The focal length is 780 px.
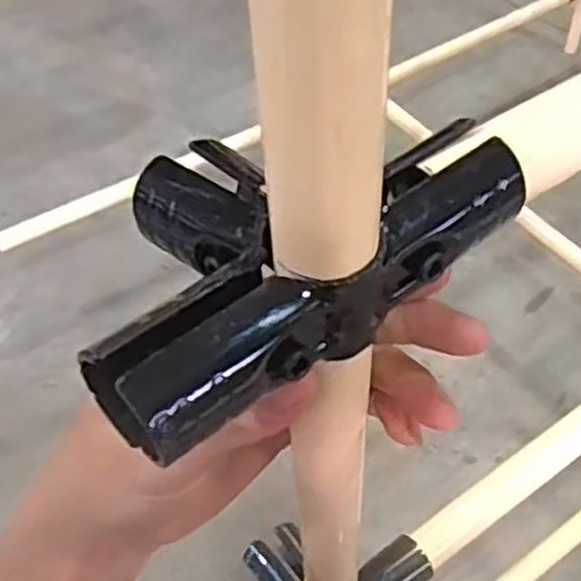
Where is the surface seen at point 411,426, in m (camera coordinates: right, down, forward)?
(0.041, 0.046, 0.260)

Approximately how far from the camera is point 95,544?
0.285m

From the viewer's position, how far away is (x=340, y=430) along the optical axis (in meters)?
0.259

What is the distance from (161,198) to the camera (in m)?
0.246

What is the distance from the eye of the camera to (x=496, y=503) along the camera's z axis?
0.487 metres

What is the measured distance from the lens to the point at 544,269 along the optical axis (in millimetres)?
1319

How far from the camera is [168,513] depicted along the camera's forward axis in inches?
11.30

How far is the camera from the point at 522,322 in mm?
1250

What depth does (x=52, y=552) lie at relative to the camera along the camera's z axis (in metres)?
0.288

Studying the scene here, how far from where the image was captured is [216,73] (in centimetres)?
171.4
